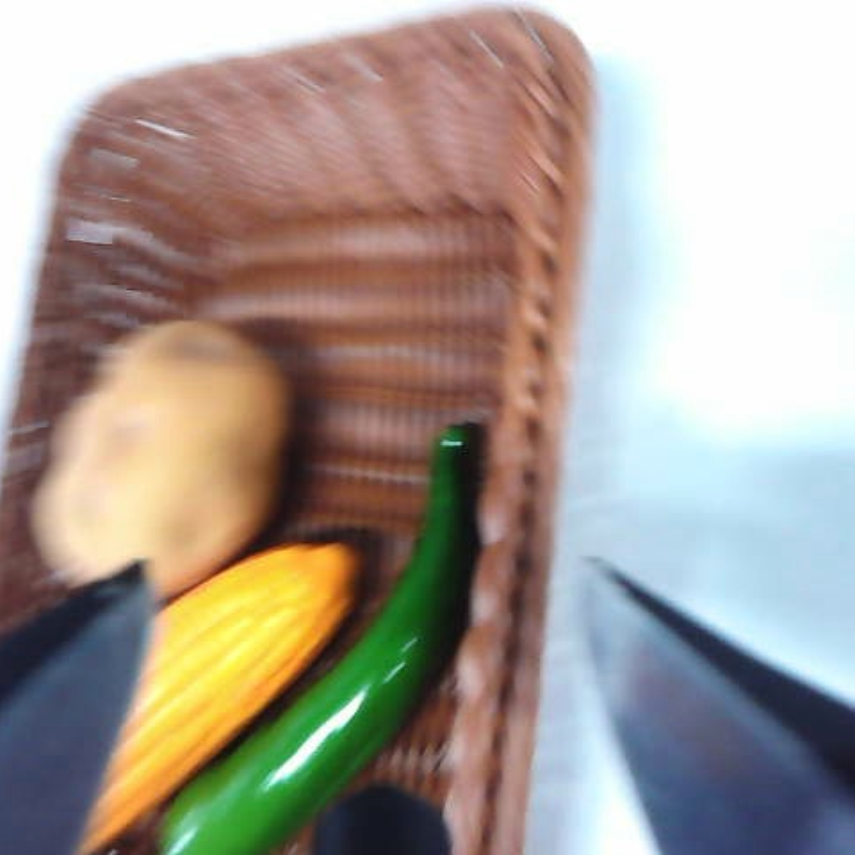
To line the hand up with the corn, how far left or right, and how far up or down? Give it in centimetres. Count right and up as positive.
-3.5, -6.4
If the end effector should aim straight at the basket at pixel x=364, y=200, what in-plane move is needed? Give it in centimetres. Count right and up as positive.
-0.1, 4.5
distance from fingertips to the potato? Give it in centimetres.
10.9
